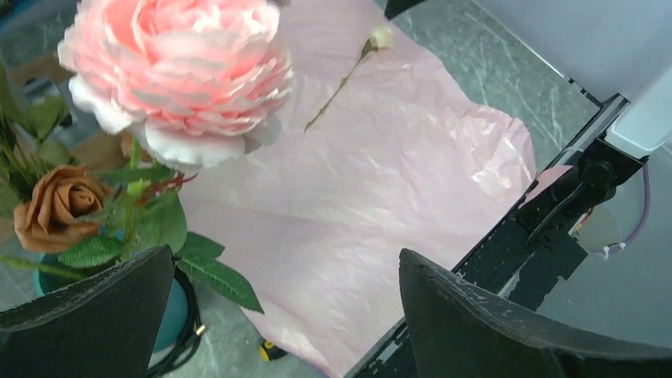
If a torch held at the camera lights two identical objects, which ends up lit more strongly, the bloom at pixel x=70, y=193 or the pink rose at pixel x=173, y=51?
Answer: the pink rose
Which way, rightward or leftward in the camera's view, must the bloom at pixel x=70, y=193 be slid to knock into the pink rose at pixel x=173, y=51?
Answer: rightward
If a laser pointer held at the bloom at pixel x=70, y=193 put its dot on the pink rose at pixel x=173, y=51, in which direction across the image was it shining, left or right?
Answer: right
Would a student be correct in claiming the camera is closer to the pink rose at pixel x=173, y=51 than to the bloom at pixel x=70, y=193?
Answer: yes
